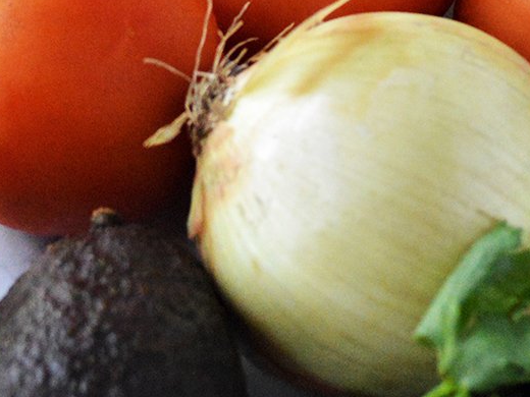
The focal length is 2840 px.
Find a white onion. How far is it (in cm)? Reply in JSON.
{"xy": [372, 188], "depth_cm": 56.0}
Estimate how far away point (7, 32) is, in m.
0.593
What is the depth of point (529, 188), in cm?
56.4
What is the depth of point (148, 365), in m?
0.548
